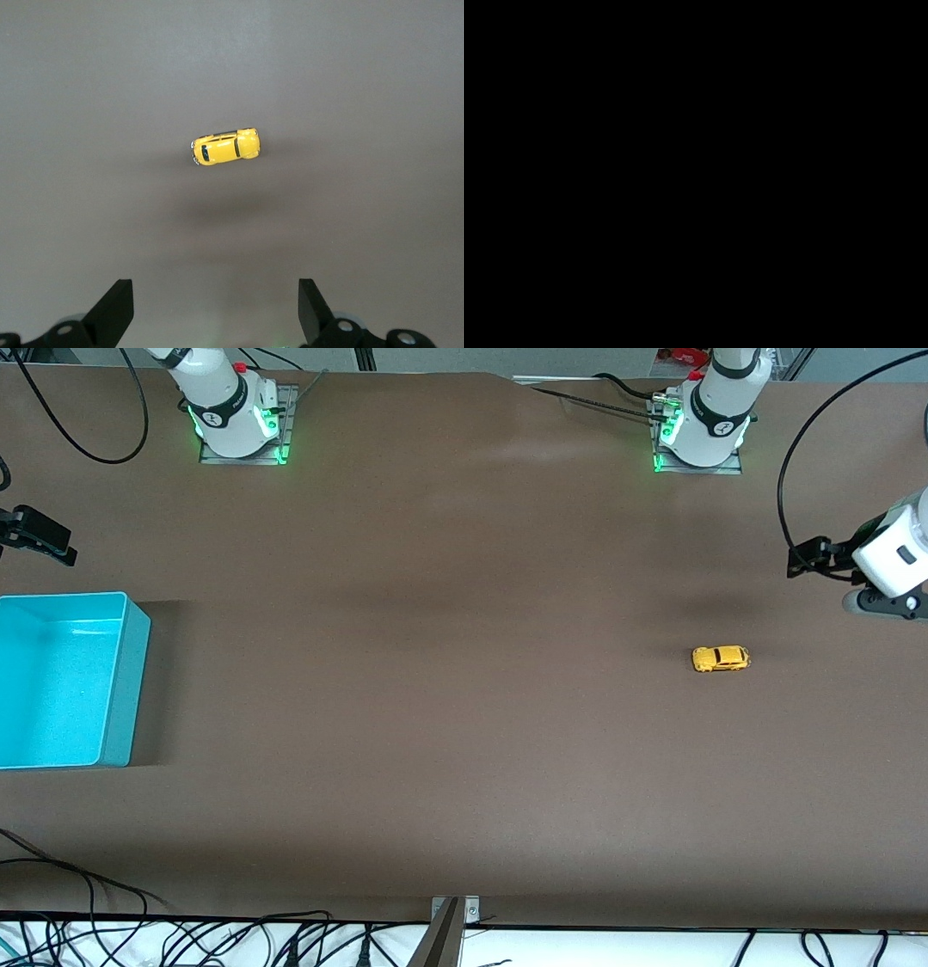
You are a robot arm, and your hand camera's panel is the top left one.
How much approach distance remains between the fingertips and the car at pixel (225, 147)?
27.4 cm
